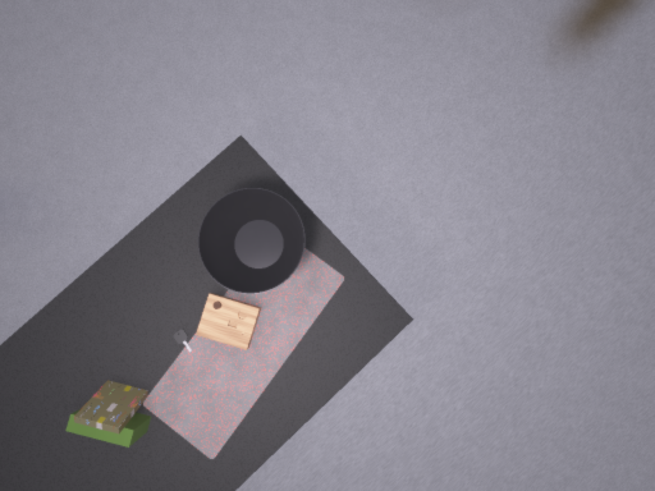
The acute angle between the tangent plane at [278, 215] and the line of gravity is 39°.
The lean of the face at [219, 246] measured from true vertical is 38°.
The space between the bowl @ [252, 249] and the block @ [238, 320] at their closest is 5.0 cm.
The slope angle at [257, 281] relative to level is 54°.
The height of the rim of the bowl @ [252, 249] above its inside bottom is 7.9 cm.
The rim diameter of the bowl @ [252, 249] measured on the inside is 22.1 cm.
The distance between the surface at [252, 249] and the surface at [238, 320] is 16.1 cm.
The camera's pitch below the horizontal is 85°.
